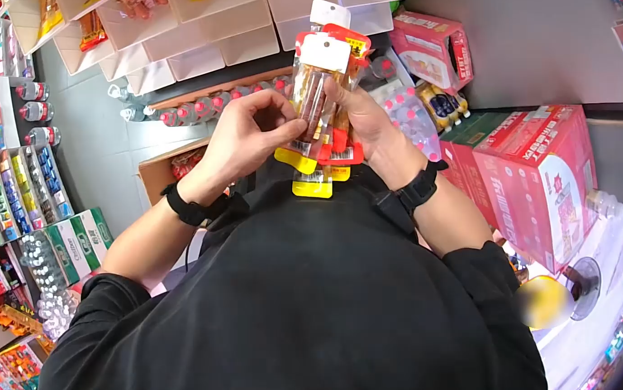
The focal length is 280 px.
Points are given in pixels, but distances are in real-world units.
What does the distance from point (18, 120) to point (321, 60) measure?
2162mm

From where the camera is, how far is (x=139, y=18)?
0.55 meters

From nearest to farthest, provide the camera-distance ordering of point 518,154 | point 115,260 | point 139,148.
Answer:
point 115,260, point 518,154, point 139,148

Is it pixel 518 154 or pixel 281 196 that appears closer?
pixel 281 196

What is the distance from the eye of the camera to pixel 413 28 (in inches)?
33.61

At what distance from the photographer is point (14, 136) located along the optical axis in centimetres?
93.0

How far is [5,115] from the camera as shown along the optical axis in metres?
0.83

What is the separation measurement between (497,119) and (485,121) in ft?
0.21

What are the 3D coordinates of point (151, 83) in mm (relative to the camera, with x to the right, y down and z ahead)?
(-652, -446, 936)

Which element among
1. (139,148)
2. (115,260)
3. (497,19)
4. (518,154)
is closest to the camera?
(115,260)

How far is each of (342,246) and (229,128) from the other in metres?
0.19

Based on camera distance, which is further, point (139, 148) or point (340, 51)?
point (139, 148)

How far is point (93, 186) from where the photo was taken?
1.41 m

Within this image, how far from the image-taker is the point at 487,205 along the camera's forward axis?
3.193 ft

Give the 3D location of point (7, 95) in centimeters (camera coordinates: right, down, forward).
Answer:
(-188.5, -51.0, 84.3)

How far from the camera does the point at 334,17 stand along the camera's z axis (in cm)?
32.6

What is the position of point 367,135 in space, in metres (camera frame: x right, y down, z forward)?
(0.075, -0.075, 0.356)

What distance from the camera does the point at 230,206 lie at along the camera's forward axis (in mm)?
355

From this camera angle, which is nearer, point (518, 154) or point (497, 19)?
point (518, 154)

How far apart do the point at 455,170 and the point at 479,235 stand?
0.83 metres

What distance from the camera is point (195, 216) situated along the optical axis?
1.067 feet

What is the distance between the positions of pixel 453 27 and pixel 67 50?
1.31 metres

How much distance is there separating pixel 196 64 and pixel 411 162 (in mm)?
886
